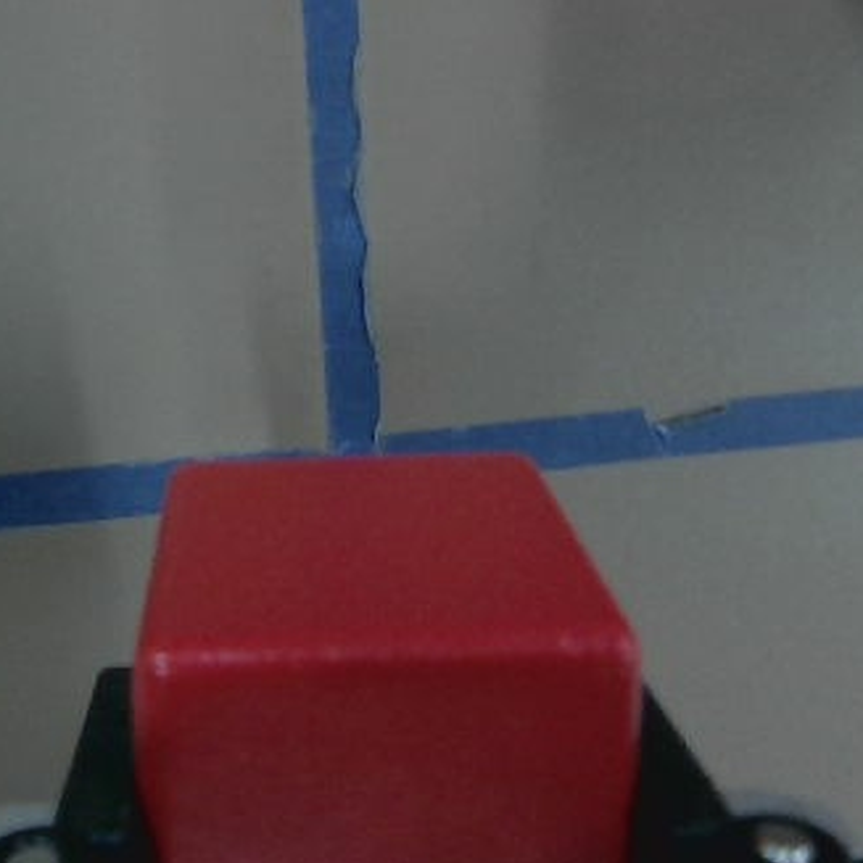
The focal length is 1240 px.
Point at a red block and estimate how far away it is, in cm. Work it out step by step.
Location: (386, 695)
Endpoints: (135, 688), (639, 688)
Size in pixels = 639 − 135 = 504 px
True size ≈ 5.1 cm
Distance = focal length × true size ÷ size in pixels = 1240 × 5.1 ÷ 504 = 12.5 cm
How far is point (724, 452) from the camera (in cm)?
24.2
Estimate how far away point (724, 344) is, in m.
0.238
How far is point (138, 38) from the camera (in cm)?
21.8
